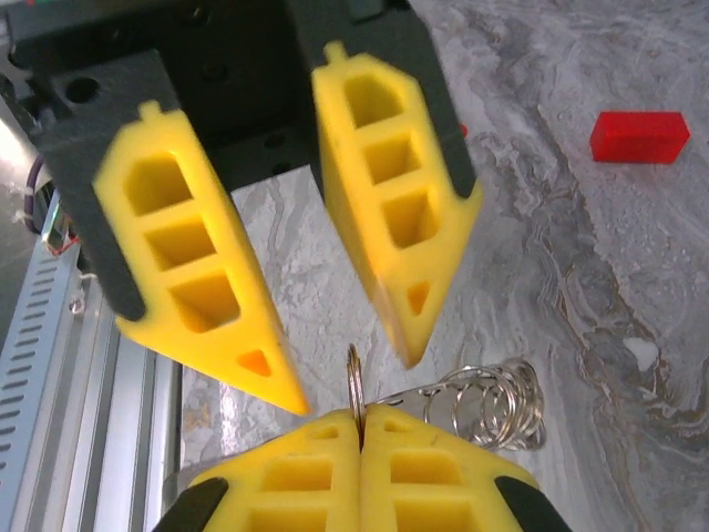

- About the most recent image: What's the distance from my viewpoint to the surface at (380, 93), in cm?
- 8.9 centimeters
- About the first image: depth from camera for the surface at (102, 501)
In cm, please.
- 25.1 centimeters
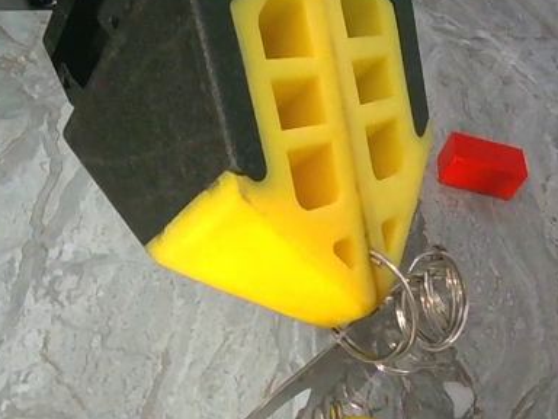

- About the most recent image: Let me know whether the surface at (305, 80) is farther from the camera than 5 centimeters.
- yes
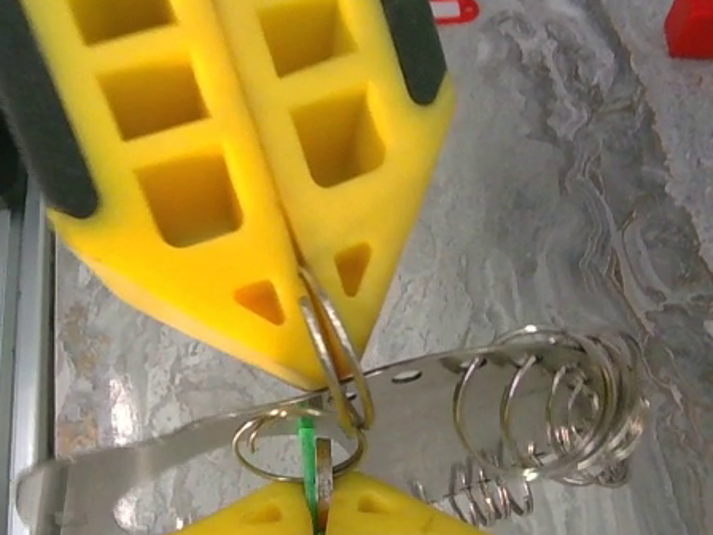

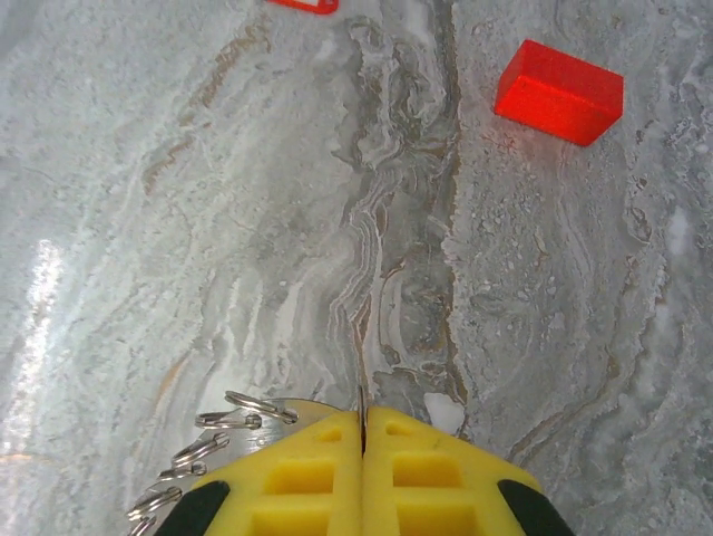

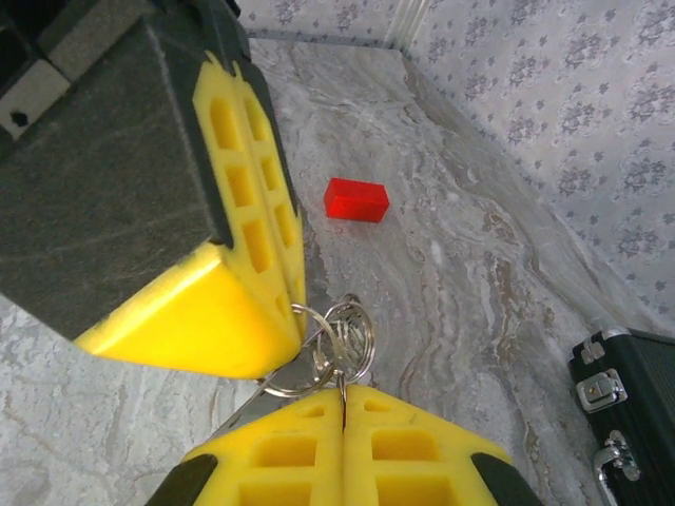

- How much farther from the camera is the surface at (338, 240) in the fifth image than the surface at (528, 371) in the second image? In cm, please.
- 7.2 centimeters
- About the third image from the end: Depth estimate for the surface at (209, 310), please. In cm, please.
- 7.3 centimeters
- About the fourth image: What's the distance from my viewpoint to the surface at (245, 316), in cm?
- 18.4 centimeters
